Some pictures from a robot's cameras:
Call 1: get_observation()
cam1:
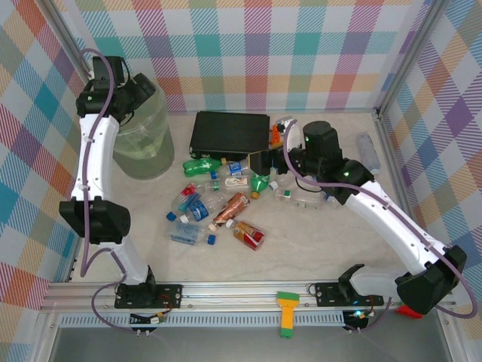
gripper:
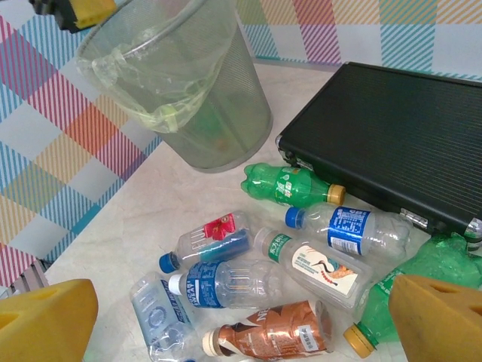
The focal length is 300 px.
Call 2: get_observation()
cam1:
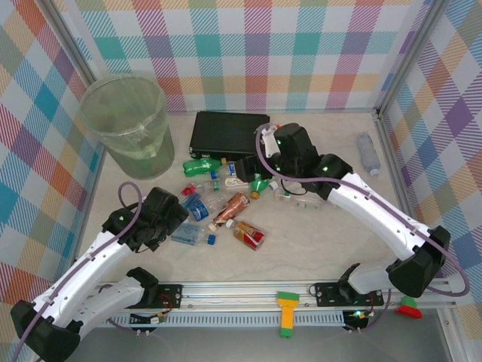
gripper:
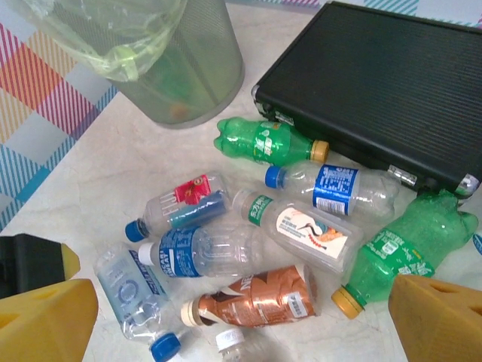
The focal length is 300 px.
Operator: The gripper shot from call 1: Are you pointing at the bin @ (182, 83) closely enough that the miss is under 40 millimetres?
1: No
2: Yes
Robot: 1
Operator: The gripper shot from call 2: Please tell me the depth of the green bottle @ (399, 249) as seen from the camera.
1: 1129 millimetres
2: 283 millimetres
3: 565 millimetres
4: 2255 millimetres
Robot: 2
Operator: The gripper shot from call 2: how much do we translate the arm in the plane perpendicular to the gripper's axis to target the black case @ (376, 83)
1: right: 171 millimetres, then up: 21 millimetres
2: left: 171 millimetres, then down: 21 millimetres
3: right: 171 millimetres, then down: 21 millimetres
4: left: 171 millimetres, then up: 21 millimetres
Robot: 1
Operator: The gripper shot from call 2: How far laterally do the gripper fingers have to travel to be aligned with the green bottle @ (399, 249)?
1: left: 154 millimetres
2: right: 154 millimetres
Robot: 2
